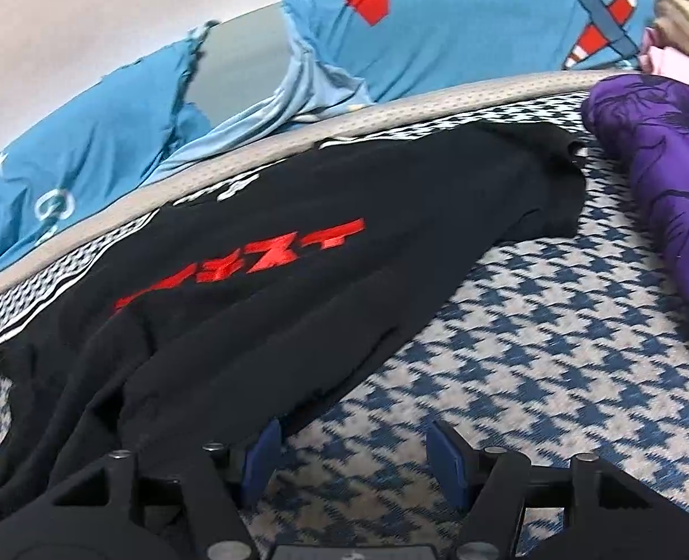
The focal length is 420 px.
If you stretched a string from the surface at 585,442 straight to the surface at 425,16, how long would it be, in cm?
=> Roughly 44.5 cm.
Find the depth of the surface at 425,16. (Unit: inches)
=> 15.9 in from the camera.
